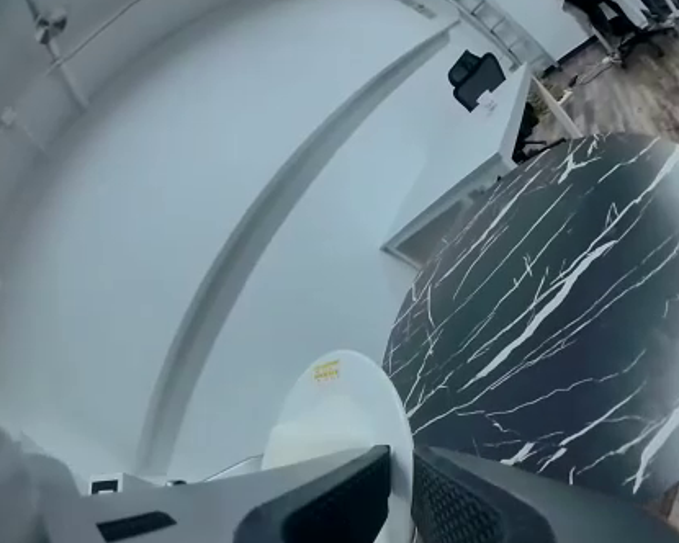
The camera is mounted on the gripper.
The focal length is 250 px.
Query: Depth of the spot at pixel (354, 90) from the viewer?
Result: About 1.673m from the camera.
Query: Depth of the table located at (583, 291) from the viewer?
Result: About 0.213m from the camera.
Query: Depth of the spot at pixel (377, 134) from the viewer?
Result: About 1.749m from the camera.
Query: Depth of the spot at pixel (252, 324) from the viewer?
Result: About 1.313m from the camera.
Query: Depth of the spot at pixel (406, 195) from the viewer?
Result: About 1.650m from the camera.
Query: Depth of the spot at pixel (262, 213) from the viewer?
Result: About 1.458m from the camera.
